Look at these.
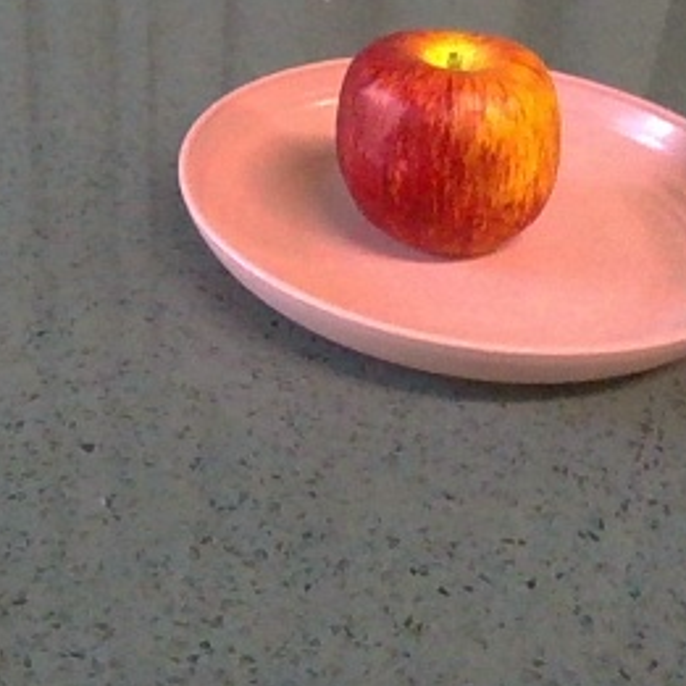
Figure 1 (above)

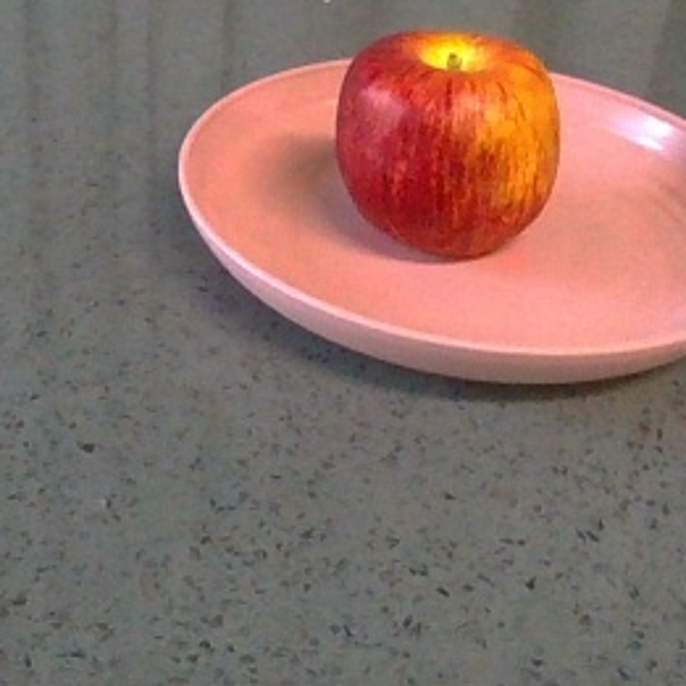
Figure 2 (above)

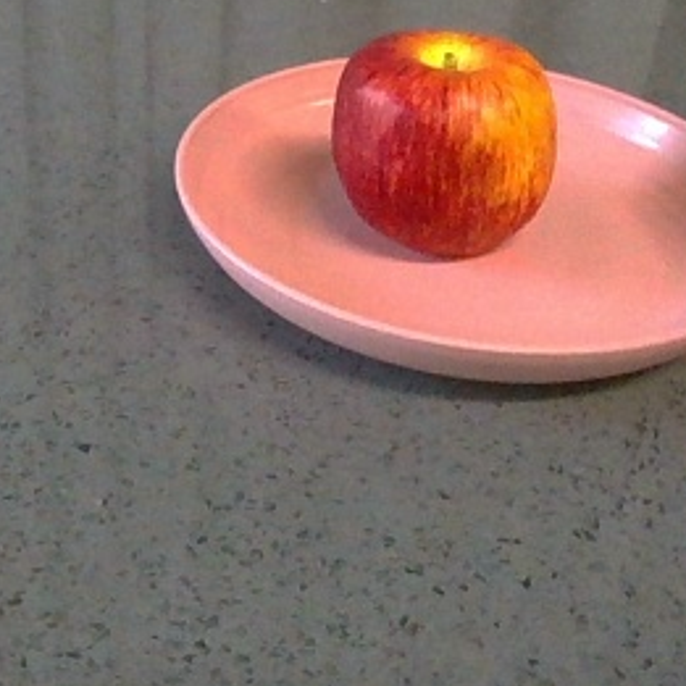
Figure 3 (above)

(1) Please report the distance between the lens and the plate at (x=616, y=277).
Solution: roughly 33.3 cm
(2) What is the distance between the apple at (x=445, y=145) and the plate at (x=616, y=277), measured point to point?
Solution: roughly 7.6 cm
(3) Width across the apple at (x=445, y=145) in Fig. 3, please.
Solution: roughly 6.8 cm
